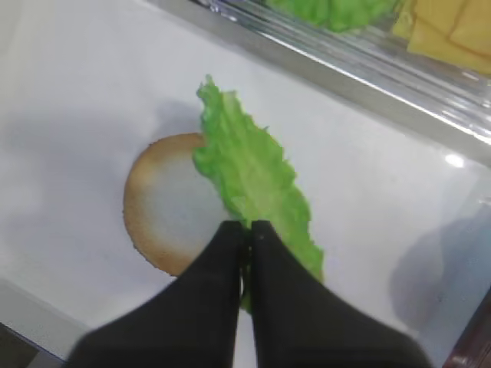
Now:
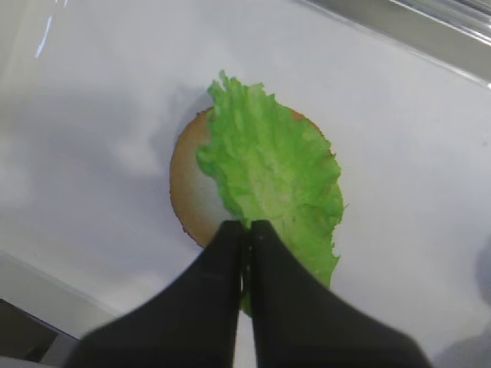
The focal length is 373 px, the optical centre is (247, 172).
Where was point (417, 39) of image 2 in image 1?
[334, 89]
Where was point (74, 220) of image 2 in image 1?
[41, 235]
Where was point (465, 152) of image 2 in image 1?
[376, 185]
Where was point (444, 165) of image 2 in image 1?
[360, 195]
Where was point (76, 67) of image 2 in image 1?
[50, 102]
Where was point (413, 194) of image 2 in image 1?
[334, 219]
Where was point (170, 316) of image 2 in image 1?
on the gripper
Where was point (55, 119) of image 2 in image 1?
[29, 146]
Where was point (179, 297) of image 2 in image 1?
on the gripper
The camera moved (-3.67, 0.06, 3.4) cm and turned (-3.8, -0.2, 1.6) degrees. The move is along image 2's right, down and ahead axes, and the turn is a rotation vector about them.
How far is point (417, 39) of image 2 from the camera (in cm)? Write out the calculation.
Same point in image 1: (334, 89)
Lens distortion: small
Corrected for the turn = (334, 89) rotated by (3.8, 0.2, -1.6) degrees = (334, 60)
Parallax in x = 334 − 417 = -83 px
Pixels from centre = 334 − 247 = 87 px
Depth = (focal length × move right − pixels from centre × move ahead) ÷ parallax = (373 × (-3.67) − 87 × 3.4) ÷ (-83) = (-1368.91 − 295.8) ÷ (-83) = -1664.71 ÷ (-83) = 20.1 cm
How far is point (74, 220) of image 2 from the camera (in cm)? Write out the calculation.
Same point in image 1: (41, 235)
Lens distortion: small
Corrected for the turn = (41, 235) rotated by (3.8, 0.2, -1.6) degrees = (46, 215)
Parallax in x = 46 − 74 = -28 px
Pixels from centre = 46 − 247 = -201 px
Depth = (focal length × move right − pixels from centre × move ahead) ÷ parallax = (373 × (-3.67) − (-201) × 3.4) ÷ (-28) = (-1368.91 − (-683.4)) ÷ (-28) = -685.51 ÷ (-28) = 24.5 cm
